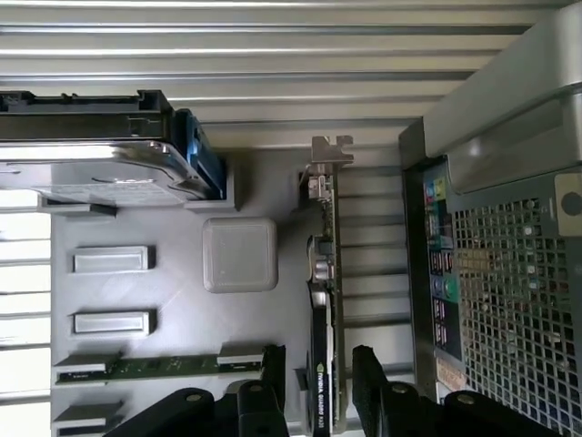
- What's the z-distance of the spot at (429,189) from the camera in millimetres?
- Roughly 265 mm from the viewpoint.
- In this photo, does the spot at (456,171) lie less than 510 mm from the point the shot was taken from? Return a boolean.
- True
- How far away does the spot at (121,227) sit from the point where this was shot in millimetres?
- It's roughly 268 mm from the lens.
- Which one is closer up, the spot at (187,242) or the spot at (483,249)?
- The spot at (483,249) is closer.
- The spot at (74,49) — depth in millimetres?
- I'd say 285 mm.
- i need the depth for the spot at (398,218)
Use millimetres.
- 291 mm or so.
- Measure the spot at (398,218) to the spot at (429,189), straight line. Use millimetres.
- Roughly 37 mm in a straight line.
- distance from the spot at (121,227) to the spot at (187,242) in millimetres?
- I'd say 51 mm.
